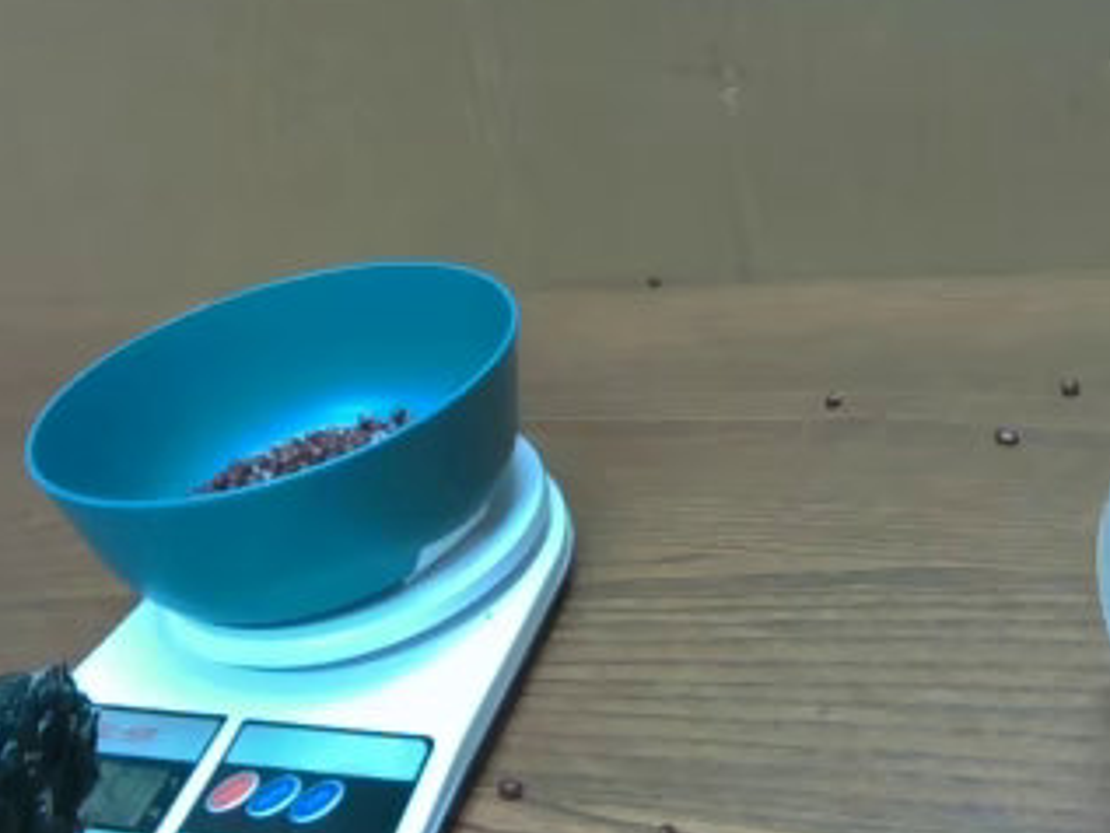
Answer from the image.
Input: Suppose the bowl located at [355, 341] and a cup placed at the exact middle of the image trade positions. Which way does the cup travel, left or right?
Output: left
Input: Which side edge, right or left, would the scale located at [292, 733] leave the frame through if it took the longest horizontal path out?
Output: right
